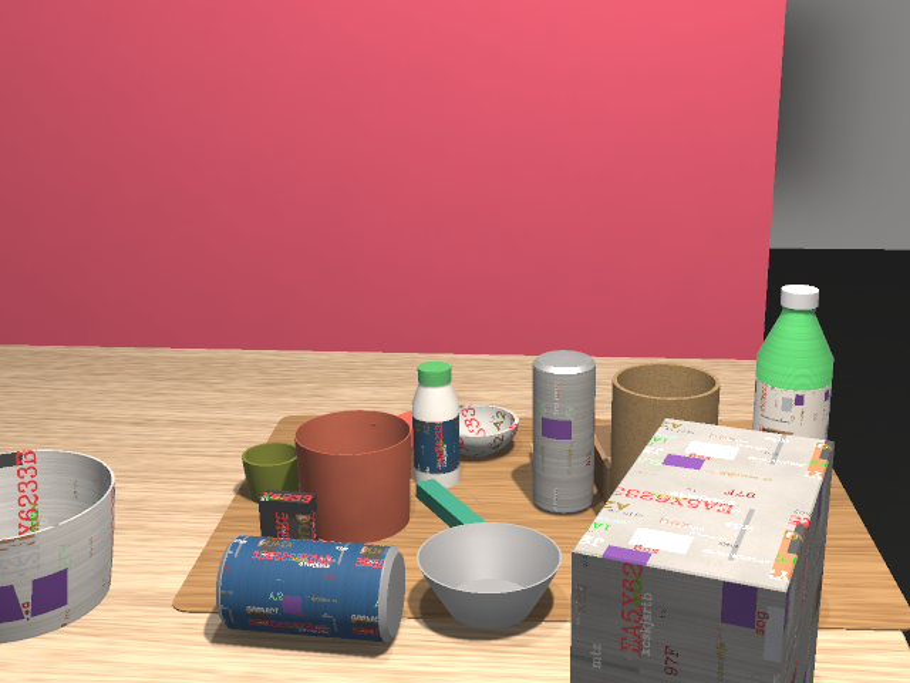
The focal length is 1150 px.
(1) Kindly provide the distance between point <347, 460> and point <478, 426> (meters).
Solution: 0.255
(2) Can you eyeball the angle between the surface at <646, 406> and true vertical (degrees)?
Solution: 1
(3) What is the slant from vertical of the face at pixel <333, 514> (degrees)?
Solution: 3
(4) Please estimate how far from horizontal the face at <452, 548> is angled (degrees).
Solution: 62
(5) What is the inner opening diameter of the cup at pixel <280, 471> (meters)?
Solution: 0.047
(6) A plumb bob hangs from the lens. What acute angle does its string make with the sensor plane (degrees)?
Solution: 18
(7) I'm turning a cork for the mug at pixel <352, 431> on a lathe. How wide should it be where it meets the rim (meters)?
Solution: 0.095
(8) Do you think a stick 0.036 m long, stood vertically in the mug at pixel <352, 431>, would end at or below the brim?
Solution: yep
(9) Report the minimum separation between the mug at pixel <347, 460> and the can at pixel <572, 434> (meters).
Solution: 0.105
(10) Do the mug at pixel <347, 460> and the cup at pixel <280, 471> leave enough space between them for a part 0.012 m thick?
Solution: yep
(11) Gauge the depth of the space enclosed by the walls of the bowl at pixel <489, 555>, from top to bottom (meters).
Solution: 0.037
